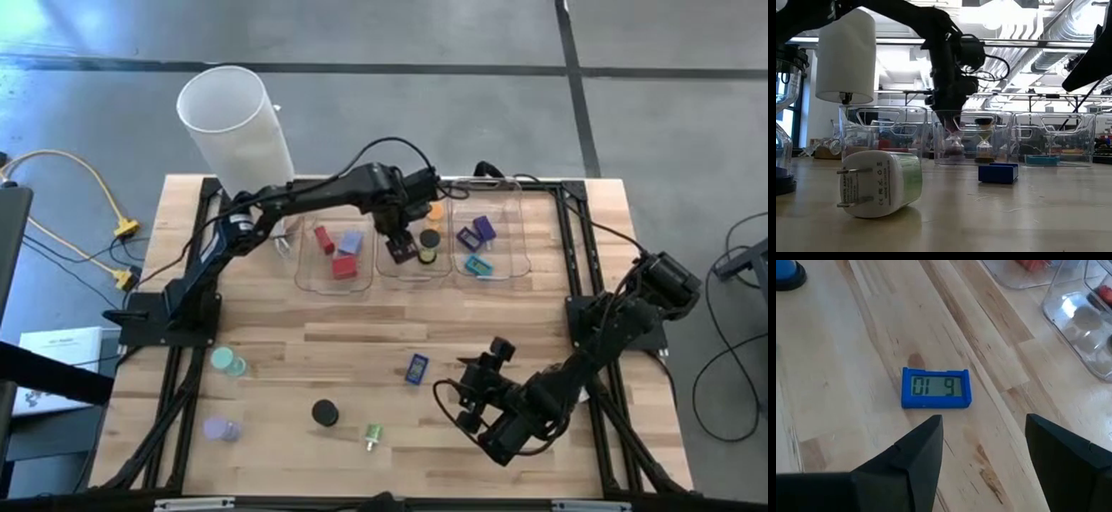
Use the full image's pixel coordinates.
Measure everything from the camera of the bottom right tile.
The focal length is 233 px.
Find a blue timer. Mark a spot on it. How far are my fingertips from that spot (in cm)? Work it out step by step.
Where the fingertips would meet: pixel (989, 422), depth: about 10.9 cm
Blue timer: pixel (935, 388), depth: about 21.3 cm
Forward = object depth - fingertip depth = 21.3 - 10.9 = 10.4 cm
Right of the fingertips: about -3.9 cm
Down from the fingertips: about -1.3 cm
Straight-line distance = sqrt(forward^2 + right^2 + down^2) = sqrt(10.4^2 + (-3.9)^2 + (-1.3)^2) = 11.2 cm
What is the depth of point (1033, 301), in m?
0.331
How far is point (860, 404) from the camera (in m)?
0.201
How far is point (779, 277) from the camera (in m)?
0.236
